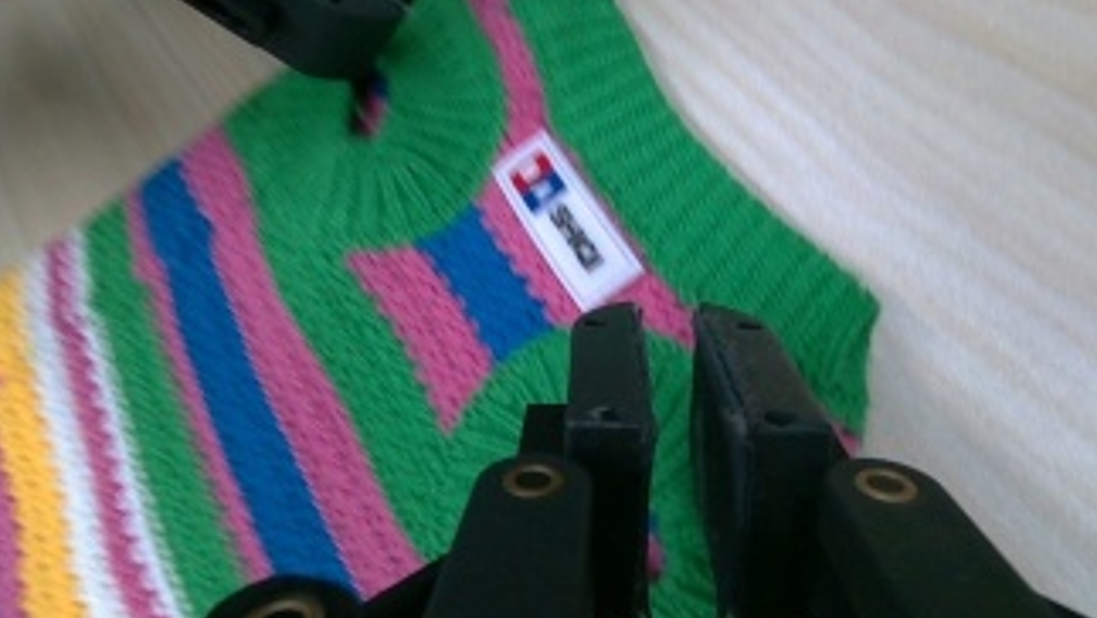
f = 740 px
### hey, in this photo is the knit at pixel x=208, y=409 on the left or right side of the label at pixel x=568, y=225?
left

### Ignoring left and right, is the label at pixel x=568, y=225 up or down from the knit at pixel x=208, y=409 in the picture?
up

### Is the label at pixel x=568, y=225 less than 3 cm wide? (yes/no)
yes

